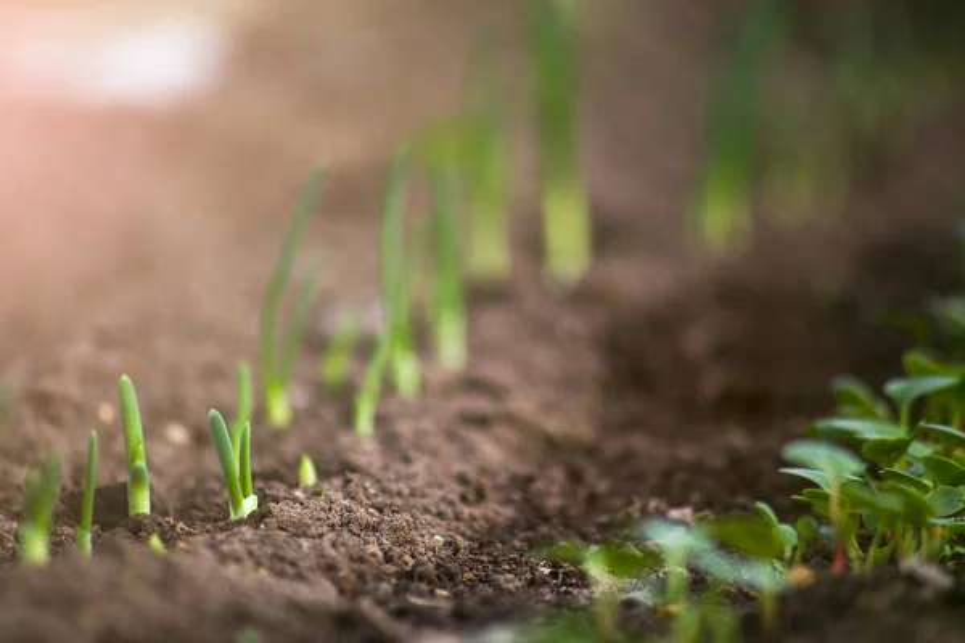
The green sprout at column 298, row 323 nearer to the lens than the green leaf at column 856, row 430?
no

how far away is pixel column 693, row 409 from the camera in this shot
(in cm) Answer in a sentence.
In this image, the depth of pixel column 693, row 409 is roughly 70.8 centimetres.

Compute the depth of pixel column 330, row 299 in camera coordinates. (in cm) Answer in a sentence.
Relative to the camera, pixel column 330, row 299 sits at a depth of 74.1 centimetres.

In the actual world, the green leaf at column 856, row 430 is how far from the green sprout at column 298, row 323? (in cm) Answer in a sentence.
Measured point to point, the green leaf at column 856, row 430 and the green sprout at column 298, row 323 are 21.2 centimetres apart.

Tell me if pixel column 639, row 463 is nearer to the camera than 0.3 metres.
no

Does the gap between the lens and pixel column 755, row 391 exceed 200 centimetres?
no

